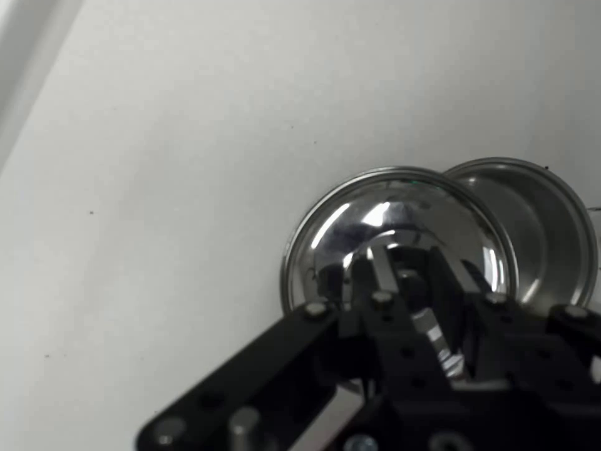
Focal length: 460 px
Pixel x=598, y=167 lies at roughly 252 mm from the camera.
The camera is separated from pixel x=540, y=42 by 250 mm.
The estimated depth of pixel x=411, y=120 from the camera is 254 mm.
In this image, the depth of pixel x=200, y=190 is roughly 258 mm.
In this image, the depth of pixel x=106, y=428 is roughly 267 mm.
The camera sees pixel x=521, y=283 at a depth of 247 mm.
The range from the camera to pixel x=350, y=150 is 255 mm.
